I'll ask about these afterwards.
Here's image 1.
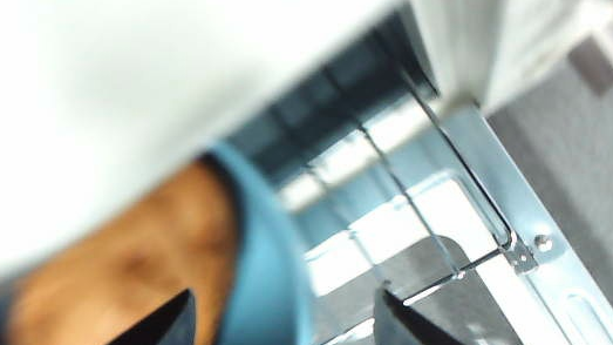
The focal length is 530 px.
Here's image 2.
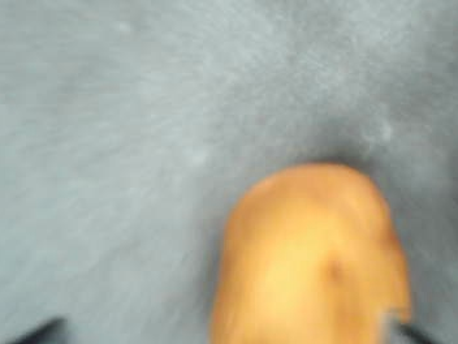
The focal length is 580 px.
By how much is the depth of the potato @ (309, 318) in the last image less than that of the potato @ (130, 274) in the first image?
2.6cm.
